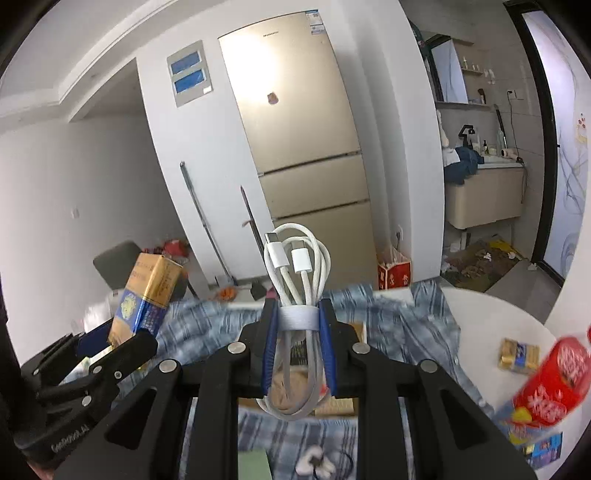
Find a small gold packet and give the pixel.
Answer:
[517,354]

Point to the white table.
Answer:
(491,317)

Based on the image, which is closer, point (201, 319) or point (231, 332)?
point (231, 332)

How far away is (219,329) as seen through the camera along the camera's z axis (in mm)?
497

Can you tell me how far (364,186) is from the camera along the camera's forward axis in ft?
3.496

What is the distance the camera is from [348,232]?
1.183 m

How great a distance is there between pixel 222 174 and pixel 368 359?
1.727 metres

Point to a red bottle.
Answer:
[546, 376]

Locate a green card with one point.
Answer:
(253, 465)

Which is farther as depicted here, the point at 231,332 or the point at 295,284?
the point at 231,332

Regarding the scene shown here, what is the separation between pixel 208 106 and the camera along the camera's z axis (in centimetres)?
134.9

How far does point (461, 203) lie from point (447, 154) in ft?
1.023

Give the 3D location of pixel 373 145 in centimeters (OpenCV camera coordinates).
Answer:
(56.7, -72.1, 144.0)

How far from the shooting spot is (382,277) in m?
1.360

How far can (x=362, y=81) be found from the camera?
122.6 cm

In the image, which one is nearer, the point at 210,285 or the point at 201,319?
the point at 201,319

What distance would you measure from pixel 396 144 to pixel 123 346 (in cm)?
139.6

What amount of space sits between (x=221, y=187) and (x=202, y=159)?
0.893ft

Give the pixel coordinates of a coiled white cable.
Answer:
(297, 266)

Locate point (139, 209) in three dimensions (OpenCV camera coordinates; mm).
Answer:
(-2181, -519, 2620)

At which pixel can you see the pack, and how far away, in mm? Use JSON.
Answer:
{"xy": [147, 295], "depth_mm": 128}

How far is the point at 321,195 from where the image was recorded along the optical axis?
3.643 ft

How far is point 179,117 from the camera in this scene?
4.547 feet
